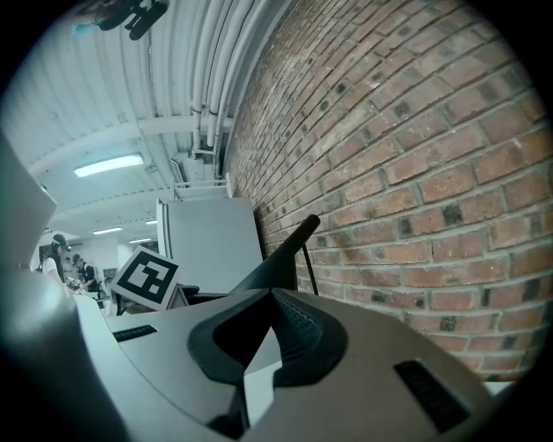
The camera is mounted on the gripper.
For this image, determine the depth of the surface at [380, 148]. ~22.5 cm
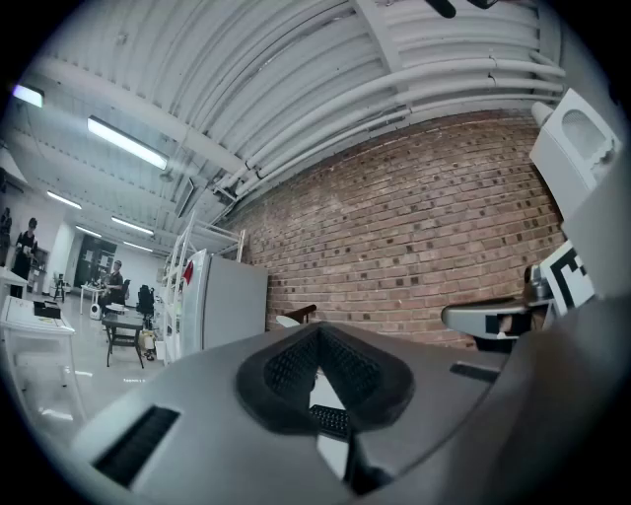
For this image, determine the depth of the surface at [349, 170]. ~111.4 cm
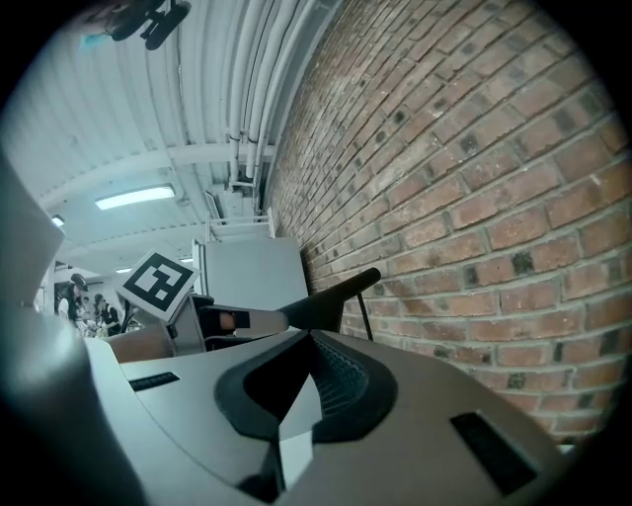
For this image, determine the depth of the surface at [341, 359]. ~7.1 cm
